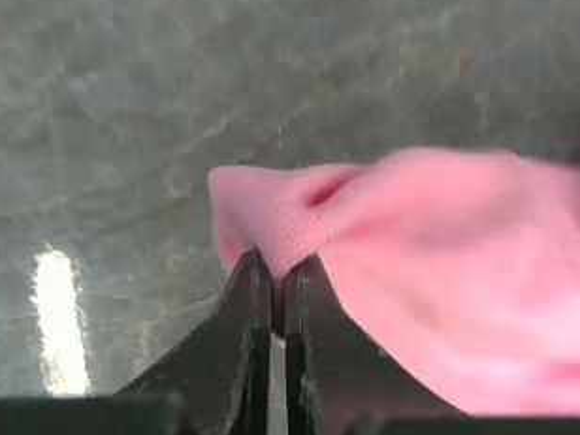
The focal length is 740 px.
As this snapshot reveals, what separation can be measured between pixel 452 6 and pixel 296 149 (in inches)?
5.32

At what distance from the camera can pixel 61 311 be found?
40.6 centimetres

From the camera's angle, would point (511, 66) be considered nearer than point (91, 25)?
No

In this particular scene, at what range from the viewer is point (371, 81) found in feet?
1.44

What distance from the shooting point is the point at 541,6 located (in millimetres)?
461

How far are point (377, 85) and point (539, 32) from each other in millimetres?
113

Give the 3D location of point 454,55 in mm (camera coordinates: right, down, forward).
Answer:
(101, -100, 449)

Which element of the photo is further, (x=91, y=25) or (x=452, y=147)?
(x=452, y=147)

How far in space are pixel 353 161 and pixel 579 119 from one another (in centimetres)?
15.0

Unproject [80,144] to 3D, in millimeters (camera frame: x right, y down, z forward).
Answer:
(-117, -41, 410)

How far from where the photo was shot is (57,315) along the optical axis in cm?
40.6

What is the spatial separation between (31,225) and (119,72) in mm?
98

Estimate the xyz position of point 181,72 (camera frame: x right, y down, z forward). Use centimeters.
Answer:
(-6.2, -8.4, 42.1)

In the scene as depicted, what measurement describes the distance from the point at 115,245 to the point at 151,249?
0.02 m

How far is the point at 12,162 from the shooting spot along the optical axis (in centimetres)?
40.4

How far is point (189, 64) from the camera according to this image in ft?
1.38

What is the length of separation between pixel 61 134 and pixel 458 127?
0.23 meters

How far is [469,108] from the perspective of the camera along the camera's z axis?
448 mm

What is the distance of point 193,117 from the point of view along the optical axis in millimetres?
421

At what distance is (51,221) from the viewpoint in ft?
1.33
